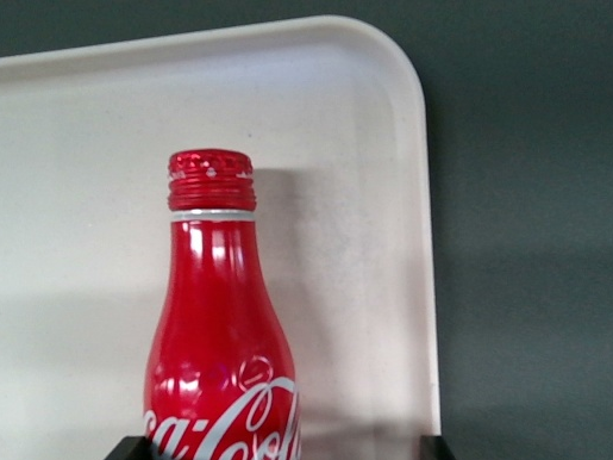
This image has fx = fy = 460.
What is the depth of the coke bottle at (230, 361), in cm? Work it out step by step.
Physical size ≈ 4.5 cm
Edge pixels: (148, 366), (292, 358)
Size in pixels = √((292 - 148)² + (366 - 358)²) = 144 px
Distance = focal length × physical size / size in pixels = 460 × 4.5 / 144 = 14.4 cm
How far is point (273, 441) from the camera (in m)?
0.140
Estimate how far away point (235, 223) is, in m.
0.142
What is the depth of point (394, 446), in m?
0.186
